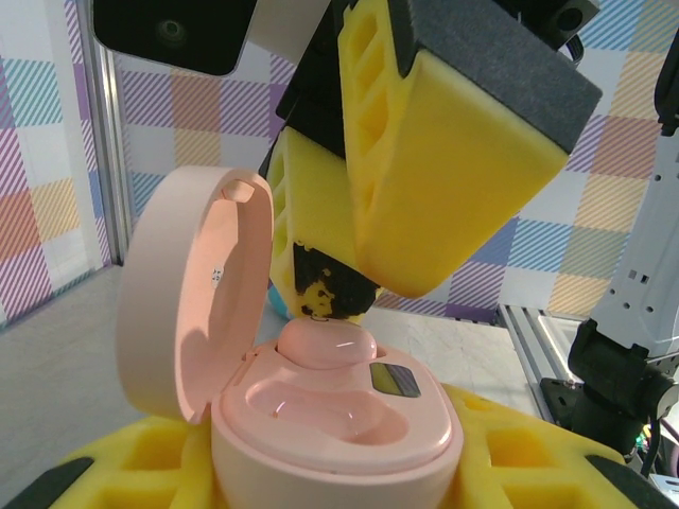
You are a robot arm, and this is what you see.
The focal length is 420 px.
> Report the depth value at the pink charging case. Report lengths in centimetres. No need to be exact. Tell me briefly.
Around 6 cm.
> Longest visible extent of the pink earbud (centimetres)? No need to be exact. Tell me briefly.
Around 2 cm long.
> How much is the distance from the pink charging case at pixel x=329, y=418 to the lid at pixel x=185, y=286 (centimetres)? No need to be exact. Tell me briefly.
Approximately 3 cm.
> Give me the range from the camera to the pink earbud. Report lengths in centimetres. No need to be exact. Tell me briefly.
Somewhere near 8 cm.
